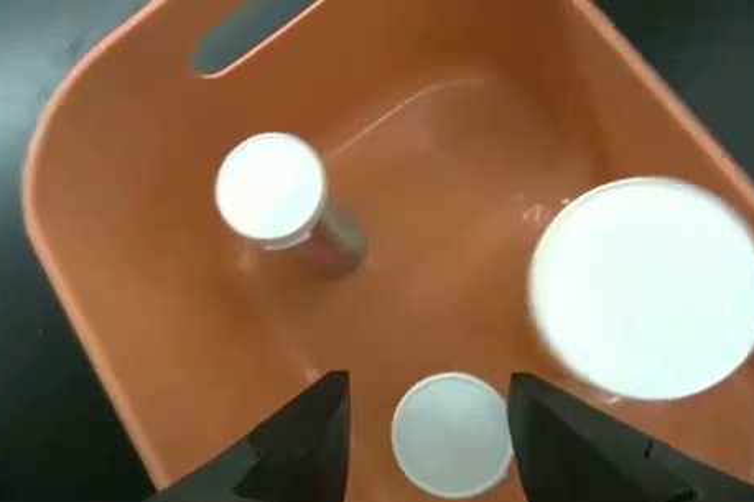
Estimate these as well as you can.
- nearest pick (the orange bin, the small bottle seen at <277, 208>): the small bottle
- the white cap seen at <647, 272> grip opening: 4.7 centimeters
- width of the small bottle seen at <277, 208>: 2.5 centimeters
